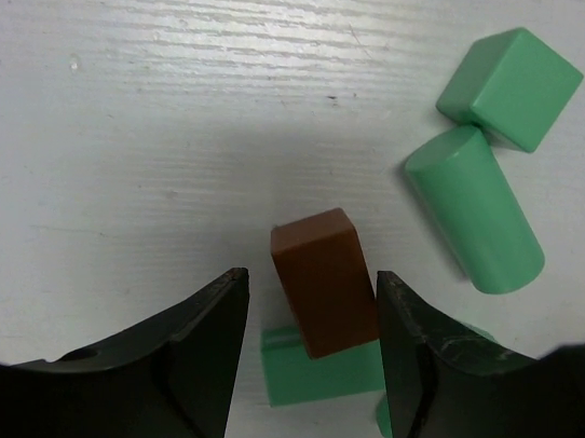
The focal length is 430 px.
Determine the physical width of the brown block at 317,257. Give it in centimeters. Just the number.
2.8
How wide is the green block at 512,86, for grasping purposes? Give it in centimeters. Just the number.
3.9
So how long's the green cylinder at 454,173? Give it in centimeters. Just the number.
6.4
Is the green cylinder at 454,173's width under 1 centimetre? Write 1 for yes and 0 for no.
0
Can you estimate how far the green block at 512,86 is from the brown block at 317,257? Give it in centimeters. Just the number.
8.3
